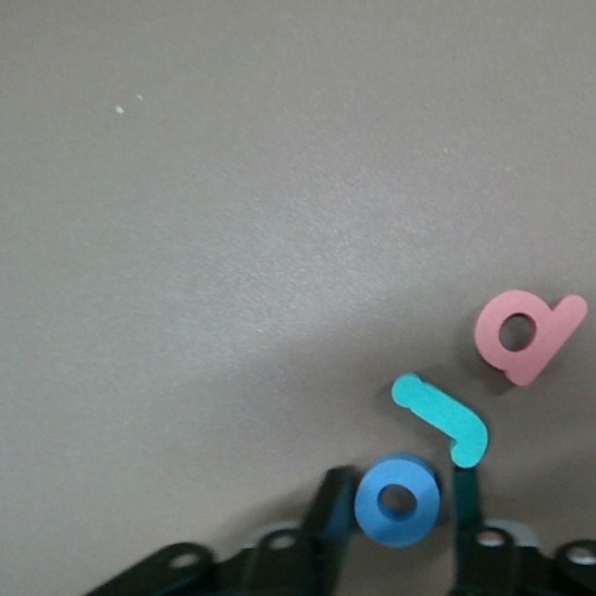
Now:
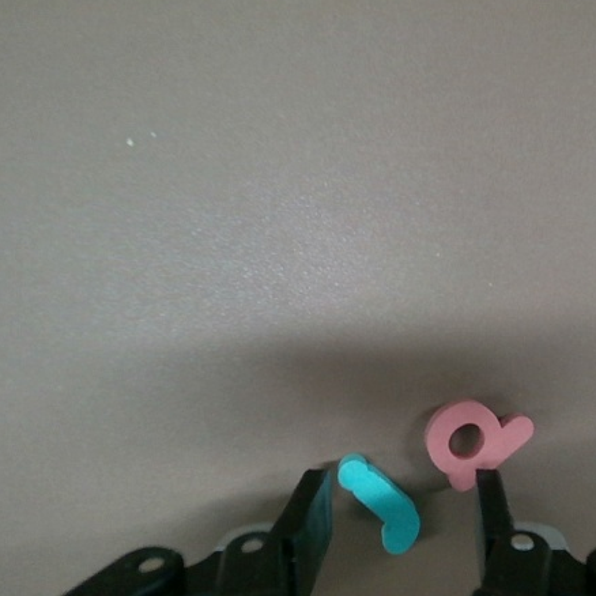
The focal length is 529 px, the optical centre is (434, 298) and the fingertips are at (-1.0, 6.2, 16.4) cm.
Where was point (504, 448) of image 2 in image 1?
[558, 332]
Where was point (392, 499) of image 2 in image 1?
[455, 412]
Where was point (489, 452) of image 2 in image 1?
[543, 339]
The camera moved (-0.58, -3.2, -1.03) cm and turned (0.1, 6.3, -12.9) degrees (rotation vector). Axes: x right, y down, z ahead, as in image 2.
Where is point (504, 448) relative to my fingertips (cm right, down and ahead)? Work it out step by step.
Same point in image 1: (558, 332)
Lens distortion: small
With the camera's turn undone = (558, 332) rotated by (-0.1, -6.3, 12.9) degrees = (488, 352)
Disparity in y = 352 - 448 = -96 px
Pixels from centre = 352 - 298 = 54 px
Depth = (focal length · move down - pixels from centre · move ahead) / disparity = (529 · (-3.2) - 54 · (-1.03)) / (-96) = (-1692.8 - (-55.62)) / (-96) = -1637.18 / (-96) = 17.1 cm
Right of the camera = (x - centre x) · depth / focal length = (504 - 434) · 17.1 / 529 = 2.3 cm
Down from the camera = (y - centre y) · depth / focal length = (448 - 298) · 17.1 / 529 = 4.8 cm
Offset = (right, down, depth) - fingertips = (2.3, 4.8, 17.1) - (-1.0, 6.2, 16.4) = (3.3, -1.4, 0.7) cm
Between the fingers? maybe
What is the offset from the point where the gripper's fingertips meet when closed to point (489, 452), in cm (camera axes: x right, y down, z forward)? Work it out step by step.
Same point in image 1: (543, 339)
Lens distortion: small
With the camera's turn undone = (543, 339) rotated by (-0.1, -6.3, 12.9) degrees = (472, 356)
Disparity in y = 356 - 452 = -96 px
Pixels from centre = 356 - 298 = 58 px
Depth = (focal length · move down - pixels from centre · move ahead) / disparity = (529 · (-3.2) - 58 · (-1.03)) / (-96) = (-1692.8 - (-59.74)) / (-96) = -1633.06 / (-96) = 17.0 cm
Right of the camera = (x - centre x) · depth / focal length = (489 - 434) · 17.0 / 529 = 1.8 cm
Down from the camera = (y - centre y) · depth / focal length = (452 - 298) · 17.0 / 529 = 4.9 cm
Offset = (right, down, depth) - fingertips = (1.8, 4.9, 17.0) - (-1.0, 6.2, 16.4) = (2.8, -1.3, 0.6) cm
Between the fingers? maybe
